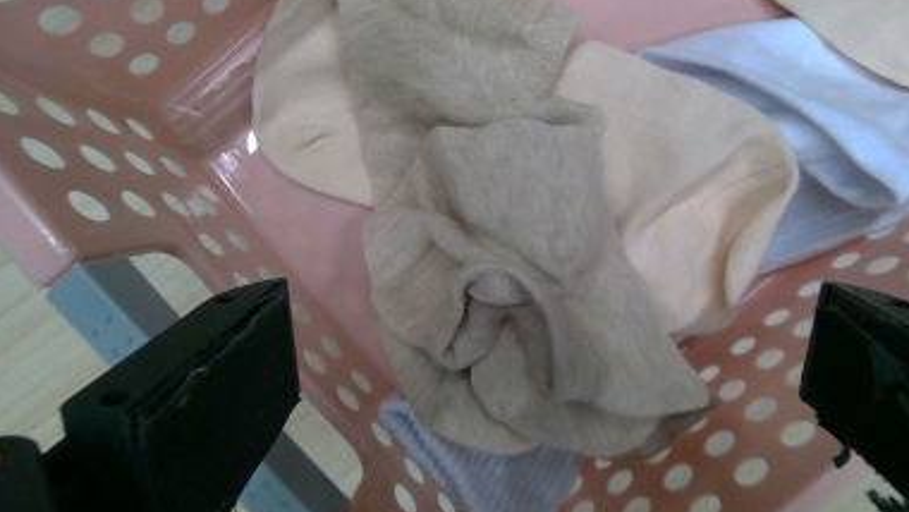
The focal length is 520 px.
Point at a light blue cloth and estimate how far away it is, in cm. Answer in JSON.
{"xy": [883, 139], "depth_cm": 15.5}
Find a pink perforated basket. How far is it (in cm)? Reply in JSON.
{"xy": [135, 173], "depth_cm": 14.4}
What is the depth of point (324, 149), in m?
0.18
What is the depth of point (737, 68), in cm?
16.1
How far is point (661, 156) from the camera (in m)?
0.16
